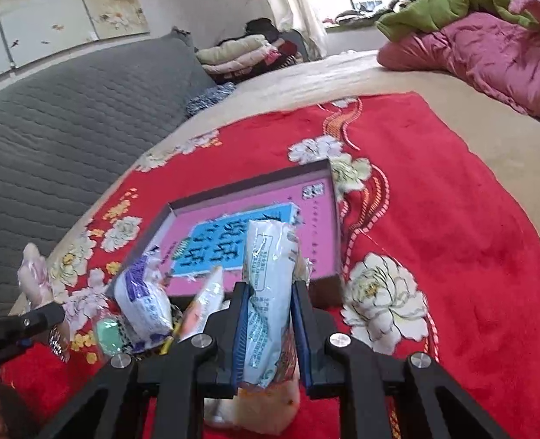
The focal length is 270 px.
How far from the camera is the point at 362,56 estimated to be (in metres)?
1.23

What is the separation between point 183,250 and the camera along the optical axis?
37.6cm

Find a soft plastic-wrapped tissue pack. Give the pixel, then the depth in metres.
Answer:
(270,286), 0.112 metres

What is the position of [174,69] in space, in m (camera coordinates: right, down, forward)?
(-0.576, -0.901, 1.337)

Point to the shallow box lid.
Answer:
(331, 195)

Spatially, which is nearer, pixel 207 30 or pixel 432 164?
pixel 432 164

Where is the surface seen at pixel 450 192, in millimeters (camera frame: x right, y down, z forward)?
(218, -33, 268)

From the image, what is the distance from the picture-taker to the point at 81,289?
396 millimetres

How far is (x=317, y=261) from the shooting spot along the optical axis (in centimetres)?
26.3

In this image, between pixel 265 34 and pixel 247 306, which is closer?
pixel 247 306

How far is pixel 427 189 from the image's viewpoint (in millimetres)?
287

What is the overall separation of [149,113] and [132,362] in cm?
127.9

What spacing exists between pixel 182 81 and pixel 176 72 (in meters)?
0.07

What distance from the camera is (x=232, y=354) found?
73 mm

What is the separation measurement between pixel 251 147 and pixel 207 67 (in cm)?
153.1

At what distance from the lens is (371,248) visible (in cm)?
24.4

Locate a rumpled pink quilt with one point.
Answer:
(535, 61)

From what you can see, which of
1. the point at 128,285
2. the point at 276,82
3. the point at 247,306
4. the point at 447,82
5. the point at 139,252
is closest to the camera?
the point at 247,306

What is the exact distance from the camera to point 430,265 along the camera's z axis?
0.22 metres

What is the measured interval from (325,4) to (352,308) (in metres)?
3.56

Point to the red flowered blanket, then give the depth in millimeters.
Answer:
[470, 265], 196 millimeters
